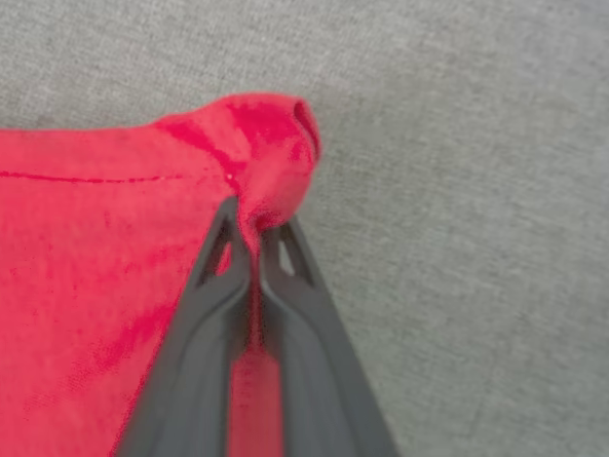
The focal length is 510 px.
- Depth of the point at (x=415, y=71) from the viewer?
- That's 15.8 centimetres.
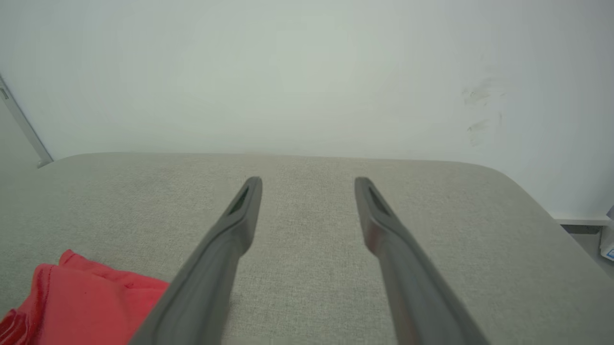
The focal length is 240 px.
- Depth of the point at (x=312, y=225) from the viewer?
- That's 33.1 centimetres.
